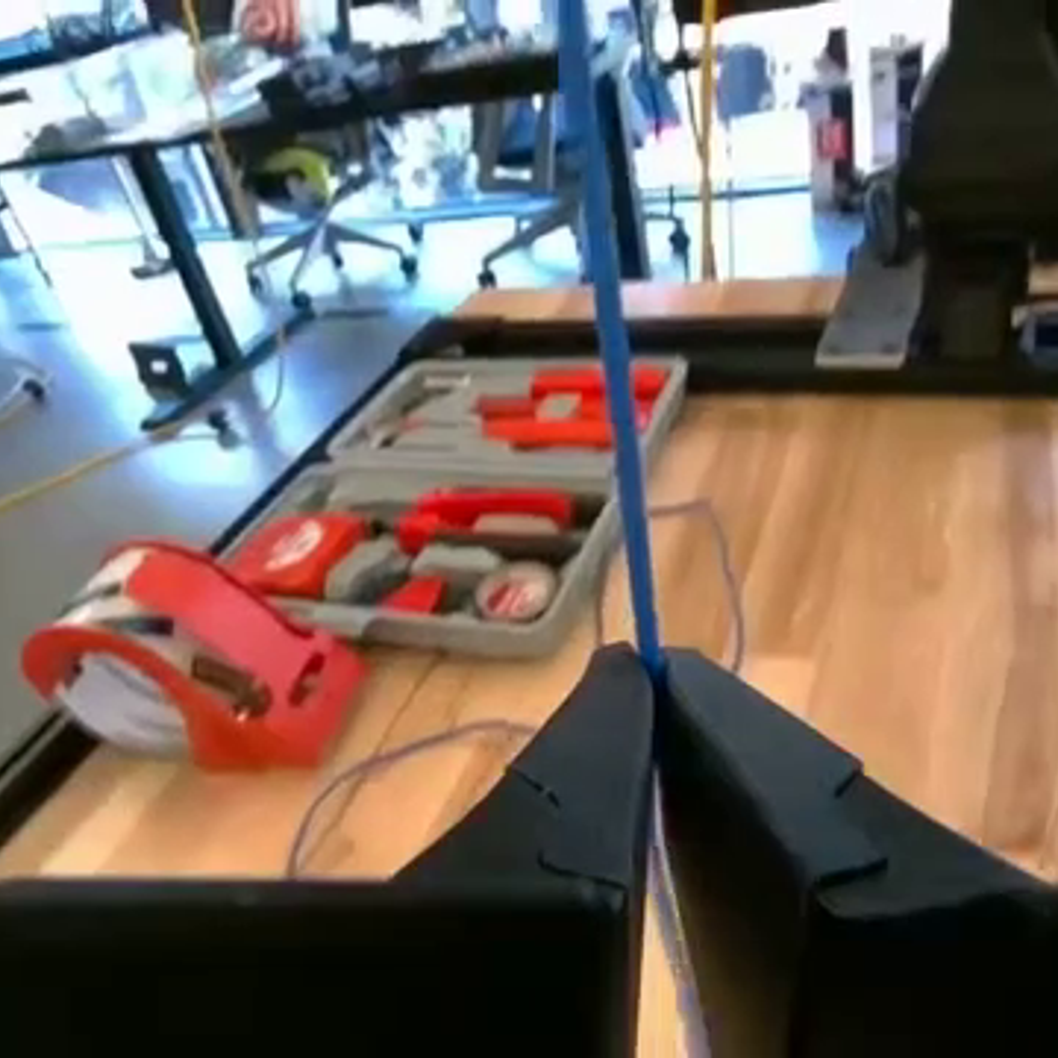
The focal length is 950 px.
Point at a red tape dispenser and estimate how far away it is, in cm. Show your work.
Pixel: (177, 665)
Opposite edges: (78, 597), (321, 757)
Size in pixels = sqrt((321 - 78)**2 + (757 - 597)**2) = 291 px
Physical size ~ 11.9 cm
Distance from the camera = focal length * physical size / size in pixels = 950 * 11.9 / 291 = 38.8 cm
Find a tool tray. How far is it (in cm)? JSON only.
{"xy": [380, 471], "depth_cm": 55.7}
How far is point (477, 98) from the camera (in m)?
1.811
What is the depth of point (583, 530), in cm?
49.4
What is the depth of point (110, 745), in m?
0.440
